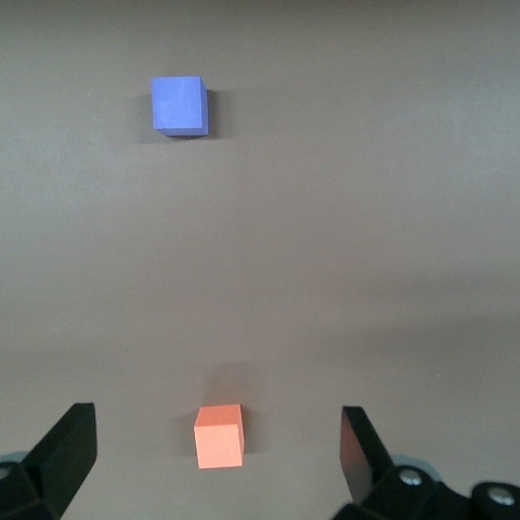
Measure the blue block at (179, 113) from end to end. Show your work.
Real size ≈ 6.9 cm
Edges: (178, 77), (181, 136)
Size in pixels = sqrt((181 - 178)^2 + (136 - 77)^2) = 59 px
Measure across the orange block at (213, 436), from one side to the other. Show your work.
Real size ≈ 6.5 cm
Edges: (195, 438), (243, 434)
Size in pixels = sqrt((243 - 195)^2 + (438 - 434)^2) = 48 px
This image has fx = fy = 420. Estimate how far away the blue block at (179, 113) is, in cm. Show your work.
Depth = focal length * real size / size in pixels = 420 * 6.9 / 59 = 49.1 cm
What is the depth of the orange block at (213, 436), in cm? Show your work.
Depth = focal length * real size / size in pixels = 420 * 6.5 / 48 = 56.9 cm
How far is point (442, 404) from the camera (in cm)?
61.7
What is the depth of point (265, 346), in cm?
61.0
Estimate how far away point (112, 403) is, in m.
0.630
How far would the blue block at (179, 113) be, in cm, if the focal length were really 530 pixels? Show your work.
Depth = focal length * real size / size in pixels = 530 * 6.9 / 59 = 62.0 cm
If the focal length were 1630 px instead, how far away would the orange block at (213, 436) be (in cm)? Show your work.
Depth = focal length * real size / size in pixels = 1630 * 6.5 / 48 = 220.7 cm
